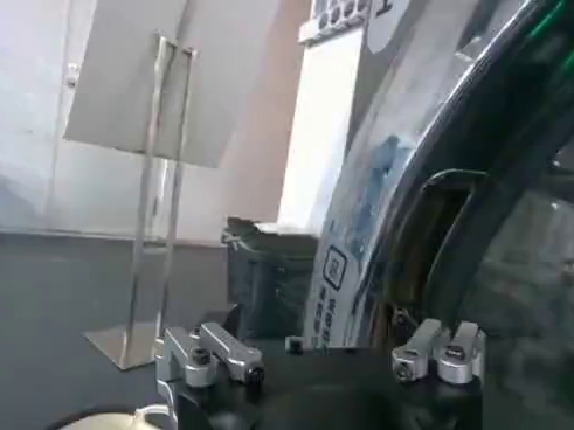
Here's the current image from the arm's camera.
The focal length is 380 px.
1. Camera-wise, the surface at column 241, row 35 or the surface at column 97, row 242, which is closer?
The surface at column 241, row 35.
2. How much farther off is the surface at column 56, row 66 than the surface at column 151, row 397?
1.68 meters.
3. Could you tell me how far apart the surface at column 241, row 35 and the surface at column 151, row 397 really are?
1.22 meters.
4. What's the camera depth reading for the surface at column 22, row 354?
1.19 meters.
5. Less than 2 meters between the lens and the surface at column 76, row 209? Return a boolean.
False
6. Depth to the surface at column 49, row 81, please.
2.73 meters.
